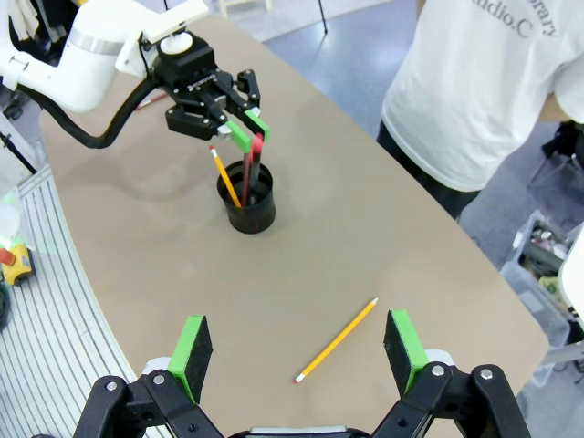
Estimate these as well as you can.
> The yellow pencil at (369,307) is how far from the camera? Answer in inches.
About 19.6 in.
